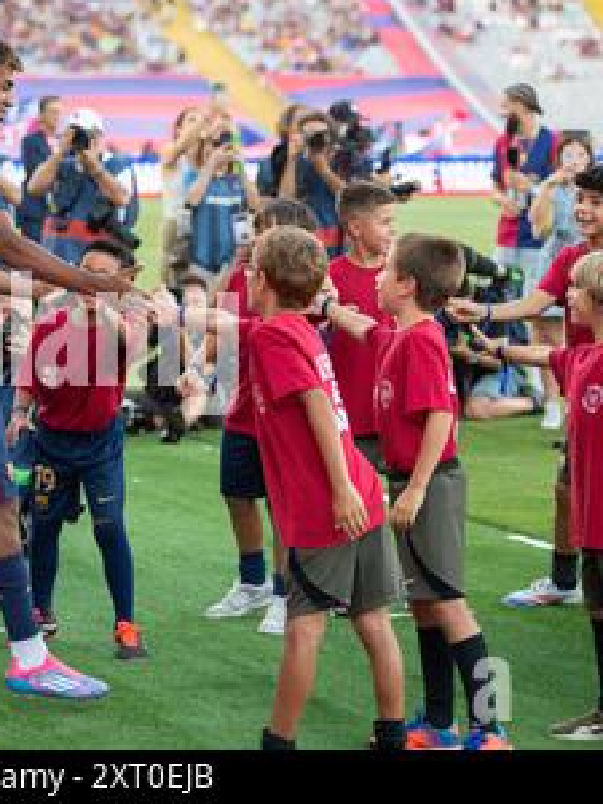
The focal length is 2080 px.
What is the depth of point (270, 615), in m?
8.797
